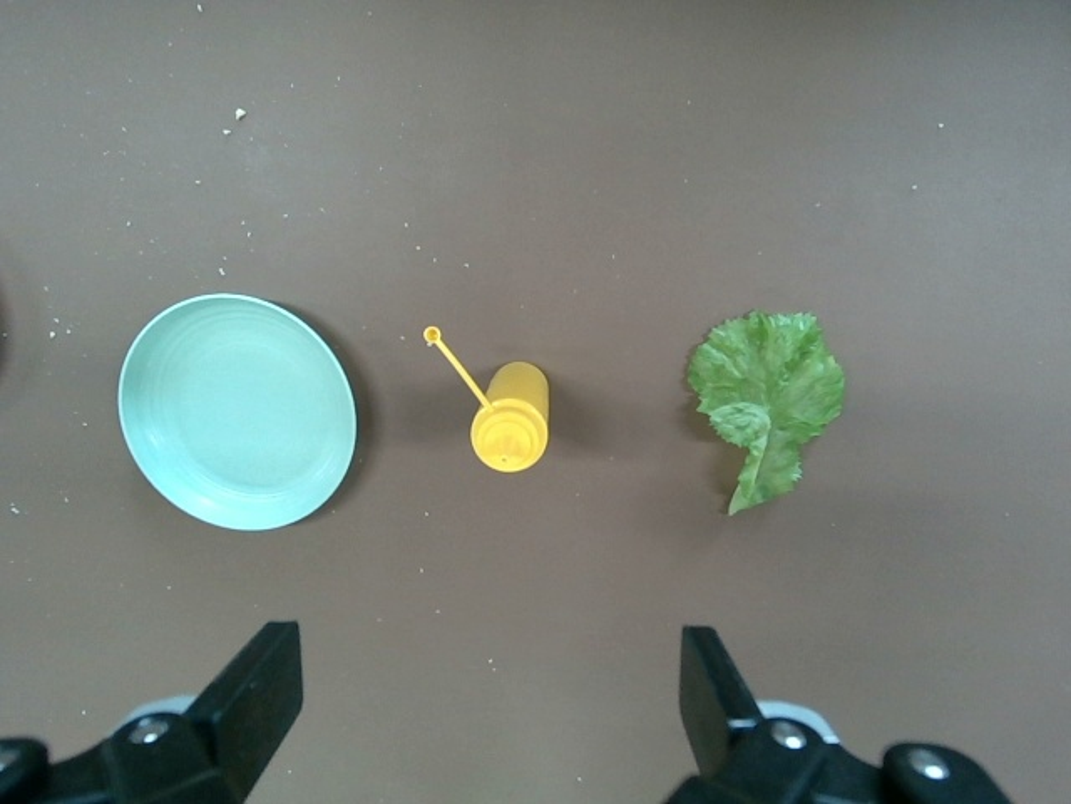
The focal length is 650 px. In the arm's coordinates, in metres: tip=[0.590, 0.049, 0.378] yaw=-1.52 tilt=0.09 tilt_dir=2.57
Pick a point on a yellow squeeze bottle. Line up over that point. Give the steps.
Yellow squeeze bottle: pixel (511, 434)
Where the gripper would land: (538, 429)
Error right in the picture ≈ -0.016 m
Error up in the picture ≈ -0.002 m
Picture right, in the arm's axes = (cos(yaw), sin(yaw)) = (cos(-1.52), sin(-1.52)) = (0.051, -0.999)
Picture up, in the arm's axes = (-sin(yaw), cos(yaw)) = (0.999, 0.051)
Move = error right · picture right + error up · picture up = -0.016 · (0.051, -0.999) + (-0.002) · (0.999, 0.051) = (-0.003, 0.016) m
Target = tip + move = (0.590, 0.049) + (-0.003, 0.016) = (0.587, 0.065) m
Distance to move = √((-0.003)² + 0.016²) = 0.016 m
Lined up already (within 0.02 m)? 0.016 < 0.02, so yes
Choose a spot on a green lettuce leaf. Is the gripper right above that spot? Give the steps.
Green lettuce leaf: pixel (763, 376)
Where the gripper would land: (538, 429)
Error right in the picture ≈ 0.175 m
Error up in the picture ≈ 0.011 m
Picture right, in the arm's axes = (cos(yaw), sin(yaw)) = (cos(-1.52), sin(-1.52)) = (0.051, -0.999)
Picture up, in the arm's axes = (-sin(yaw), cos(yaw)) = (0.999, 0.051)
Move = error right · picture right + error up · picture up = 0.175 · (0.051, -0.999) + 0.011 · (0.999, 0.051) = (0.020, -0.174) m
Target = tip + move = (0.590, 0.049) + (0.020, -0.174) = (0.610, -0.125) m
Distance to move = √(0.020² + (-0.174)²) = 0.175 m
Lined up (within 0.02 m)? 0.175 ≥ 0.02, so no
